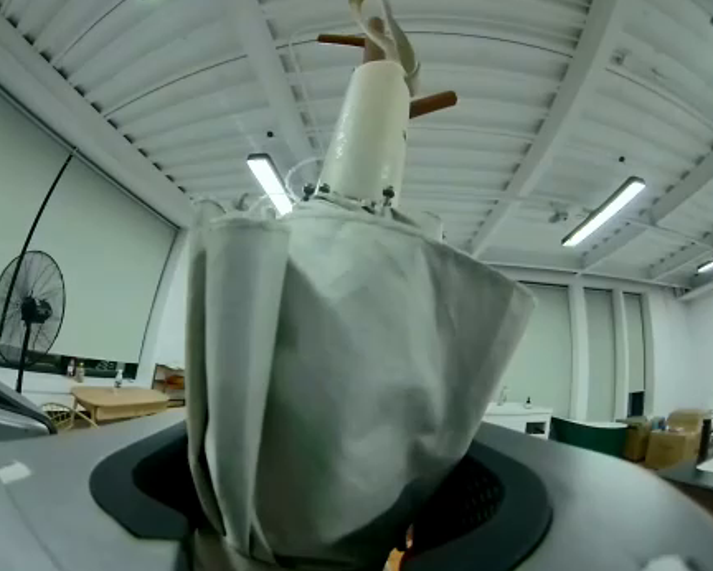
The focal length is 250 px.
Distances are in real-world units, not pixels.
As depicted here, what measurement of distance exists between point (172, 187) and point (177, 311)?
162.7 cm

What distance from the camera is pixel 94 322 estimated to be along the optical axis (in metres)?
1.78

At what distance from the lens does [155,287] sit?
8.559 ft

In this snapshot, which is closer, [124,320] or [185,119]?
[185,119]

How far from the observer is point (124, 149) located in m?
1.70

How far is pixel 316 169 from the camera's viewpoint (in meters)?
2.16

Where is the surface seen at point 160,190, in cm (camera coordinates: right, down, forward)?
(-229.4, -115.9, 230.3)

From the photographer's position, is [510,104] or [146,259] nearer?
[510,104]

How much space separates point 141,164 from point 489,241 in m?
4.07

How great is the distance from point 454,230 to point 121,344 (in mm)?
4347

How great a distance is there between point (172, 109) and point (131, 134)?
2.313 feet

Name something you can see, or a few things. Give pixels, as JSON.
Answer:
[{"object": "umbrella", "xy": [339, 370]}]

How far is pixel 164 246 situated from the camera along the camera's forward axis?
269.4 centimetres

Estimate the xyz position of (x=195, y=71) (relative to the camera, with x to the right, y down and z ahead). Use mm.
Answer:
(-1082, -1550, 1205)

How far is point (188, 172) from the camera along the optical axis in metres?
2.28

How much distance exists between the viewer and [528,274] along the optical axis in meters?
3.40

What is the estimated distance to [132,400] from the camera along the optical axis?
5.019 feet
